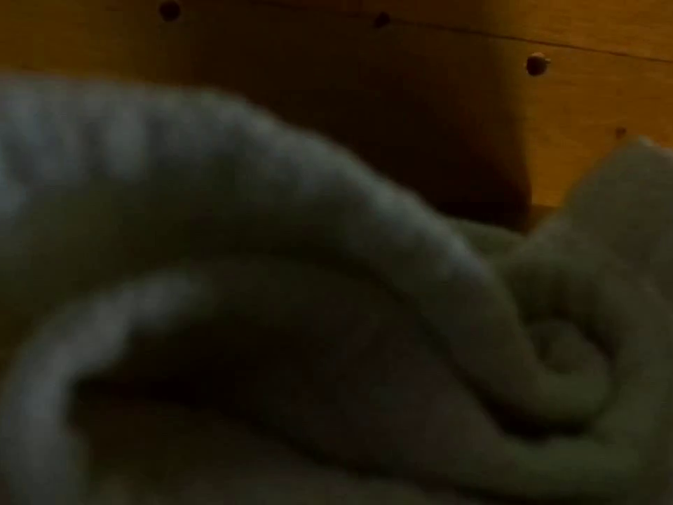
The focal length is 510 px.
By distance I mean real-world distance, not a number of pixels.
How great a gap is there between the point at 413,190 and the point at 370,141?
2.9 centimetres

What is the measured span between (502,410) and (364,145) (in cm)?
15.0

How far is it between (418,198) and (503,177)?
1.53 inches

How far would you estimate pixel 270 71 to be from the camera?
0.222 m

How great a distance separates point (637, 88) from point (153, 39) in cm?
20.9

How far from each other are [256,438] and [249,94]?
166 mm

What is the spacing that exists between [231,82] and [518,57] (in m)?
0.124

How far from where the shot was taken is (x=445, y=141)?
22.6cm

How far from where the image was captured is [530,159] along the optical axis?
0.746 ft

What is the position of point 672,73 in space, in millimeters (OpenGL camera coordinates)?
(146, 77, -220)

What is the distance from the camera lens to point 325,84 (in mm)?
222

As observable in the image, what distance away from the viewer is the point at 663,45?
21.8cm

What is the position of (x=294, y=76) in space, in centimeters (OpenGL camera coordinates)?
(-1.8, 7.5, -22.2)

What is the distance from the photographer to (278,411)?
3.95 inches

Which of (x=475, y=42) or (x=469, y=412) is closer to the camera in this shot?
(x=469, y=412)

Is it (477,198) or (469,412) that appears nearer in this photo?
(469,412)

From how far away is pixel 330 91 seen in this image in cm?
22.3

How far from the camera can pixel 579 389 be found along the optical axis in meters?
0.102

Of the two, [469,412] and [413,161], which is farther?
[413,161]

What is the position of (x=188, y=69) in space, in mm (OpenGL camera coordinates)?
(-63, 78, -222)

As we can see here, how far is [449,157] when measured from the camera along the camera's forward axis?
227 mm
